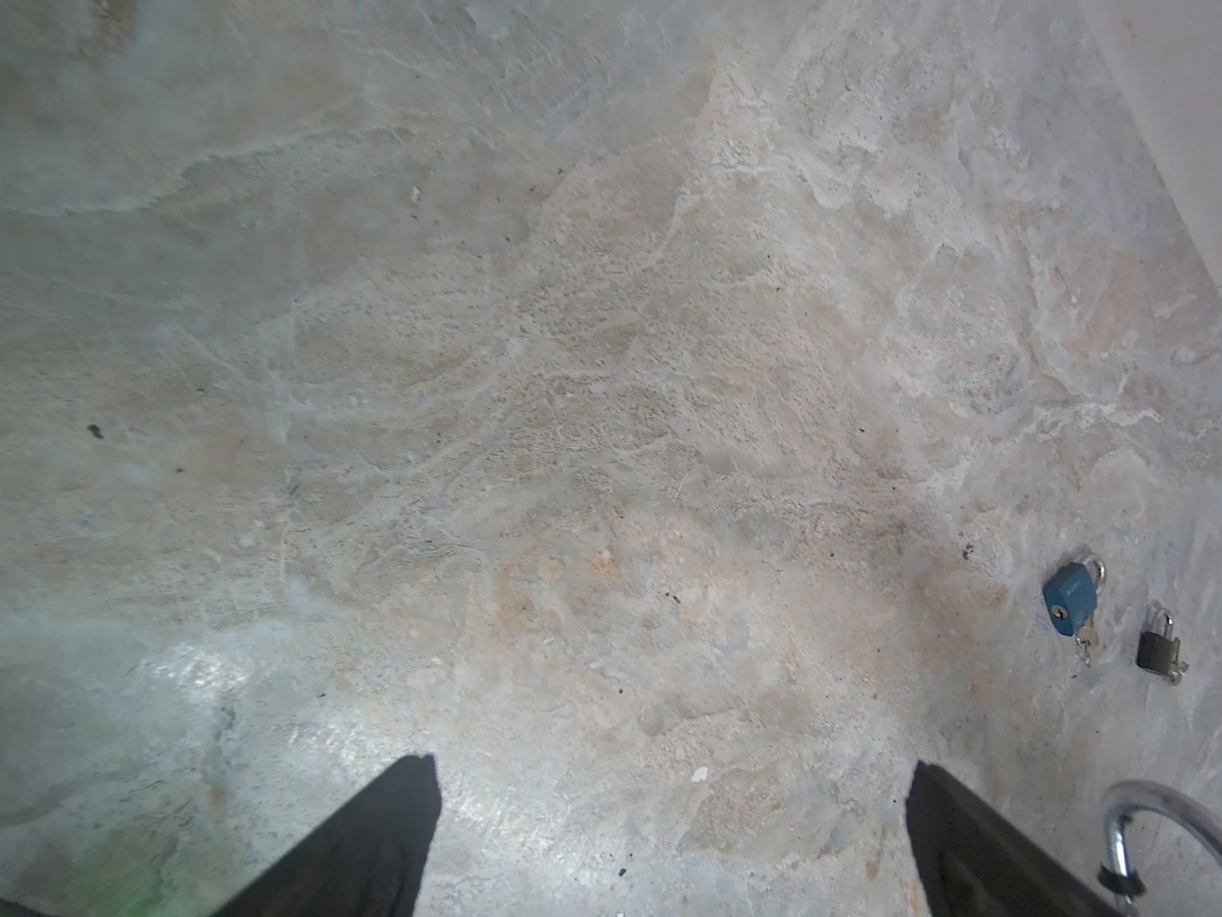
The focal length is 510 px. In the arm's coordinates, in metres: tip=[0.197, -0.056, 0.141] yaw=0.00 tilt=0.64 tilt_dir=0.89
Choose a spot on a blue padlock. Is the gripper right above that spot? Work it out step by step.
Blue padlock: at (1068, 594)
Going straight down, the gripper lands at: (531, 622)
Offset right in the image ≈ 0.366 m
Offset up in the image ≈ -0.016 m (measured in the arm's xy plane; from this camera angle, the point appears above the landing spot)
Image right, in the arm's axes = (cos(yaw), sin(yaw)) = (cos(0.00), sin(0.00)) = (1.000, 0.000)
Image up, in the arm's axes = (-sin(yaw), cos(yaw)) = (0.000, 1.000)
Move = offset right × image right + offset up × image up = 0.366 × (1.000, 0.000) + (-0.016) × (0.000, 1.000) = (0.366, -0.016) m
Goal = tip + move = (0.197, -0.056) + (0.366, -0.016) = (0.563, -0.072) m
Distance to move = √(0.366² + (-0.016)²) = 0.366 m
Lined up (within 0.02 m)? 0.366 ≥ 0.02, so no
